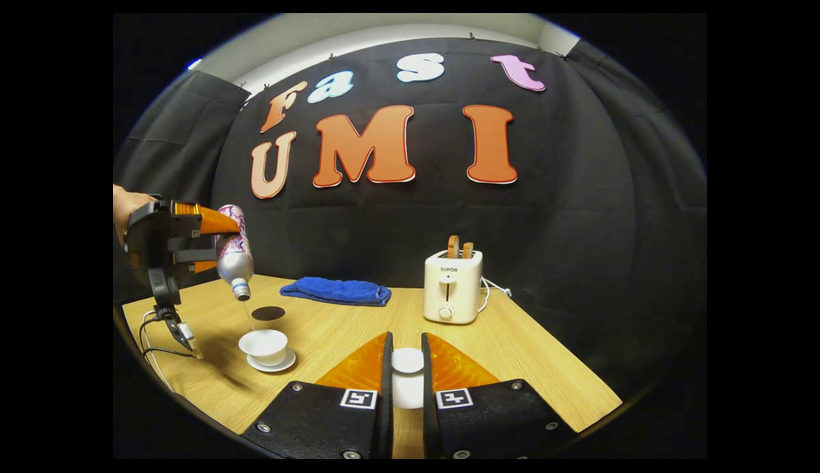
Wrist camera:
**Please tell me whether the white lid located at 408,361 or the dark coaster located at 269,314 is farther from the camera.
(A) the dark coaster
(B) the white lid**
(A) the dark coaster

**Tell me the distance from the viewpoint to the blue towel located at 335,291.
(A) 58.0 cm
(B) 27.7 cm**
(A) 58.0 cm

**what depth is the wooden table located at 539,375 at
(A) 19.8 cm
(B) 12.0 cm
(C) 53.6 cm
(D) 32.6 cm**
(A) 19.8 cm

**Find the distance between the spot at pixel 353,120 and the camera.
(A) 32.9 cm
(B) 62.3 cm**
(B) 62.3 cm

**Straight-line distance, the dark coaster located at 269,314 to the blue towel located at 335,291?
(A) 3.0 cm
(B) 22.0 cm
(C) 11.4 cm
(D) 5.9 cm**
(B) 22.0 cm

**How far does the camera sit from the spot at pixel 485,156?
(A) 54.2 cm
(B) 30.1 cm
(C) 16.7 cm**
(A) 54.2 cm

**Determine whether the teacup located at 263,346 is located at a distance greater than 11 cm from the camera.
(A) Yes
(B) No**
(A) Yes

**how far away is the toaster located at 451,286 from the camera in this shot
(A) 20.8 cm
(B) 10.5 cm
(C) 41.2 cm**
(C) 41.2 cm

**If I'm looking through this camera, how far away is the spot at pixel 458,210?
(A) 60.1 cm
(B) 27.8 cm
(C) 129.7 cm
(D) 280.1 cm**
(A) 60.1 cm

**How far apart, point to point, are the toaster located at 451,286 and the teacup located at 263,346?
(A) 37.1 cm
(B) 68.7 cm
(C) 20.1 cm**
(A) 37.1 cm

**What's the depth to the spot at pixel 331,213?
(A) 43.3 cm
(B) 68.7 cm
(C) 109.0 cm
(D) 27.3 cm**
(B) 68.7 cm

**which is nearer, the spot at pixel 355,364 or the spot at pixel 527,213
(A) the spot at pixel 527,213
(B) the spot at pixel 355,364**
(B) the spot at pixel 355,364

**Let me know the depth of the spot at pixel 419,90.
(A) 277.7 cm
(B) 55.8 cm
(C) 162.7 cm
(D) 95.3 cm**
(B) 55.8 cm

